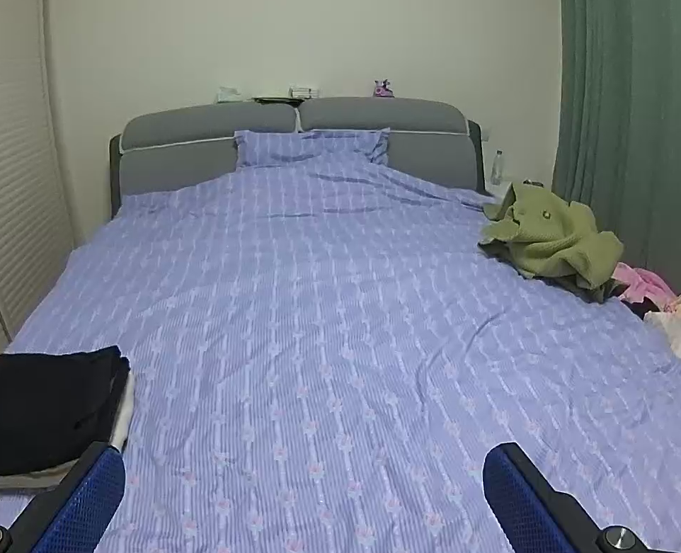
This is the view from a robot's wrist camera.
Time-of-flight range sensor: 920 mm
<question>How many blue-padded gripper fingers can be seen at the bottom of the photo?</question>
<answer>There are two gripper fingers in view.</answer>
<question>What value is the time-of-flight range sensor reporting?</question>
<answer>920 mm</answer>
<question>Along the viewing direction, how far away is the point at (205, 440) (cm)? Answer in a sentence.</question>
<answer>Relative to the camera, the point at (205, 440) sits at a depth of 64 cm.</answer>
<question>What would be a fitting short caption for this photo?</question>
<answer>Bedroom seen from a robot gripper</answer>
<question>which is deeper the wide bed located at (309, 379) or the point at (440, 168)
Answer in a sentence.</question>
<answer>When the wide bed located at (309, 379) and the point at (440, 168) are compared by camera distance, the farther is the point at (440, 168).</answer>
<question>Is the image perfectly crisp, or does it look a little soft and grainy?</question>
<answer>It looks a little soft and grainy, with muted indoor lighting.</answer>
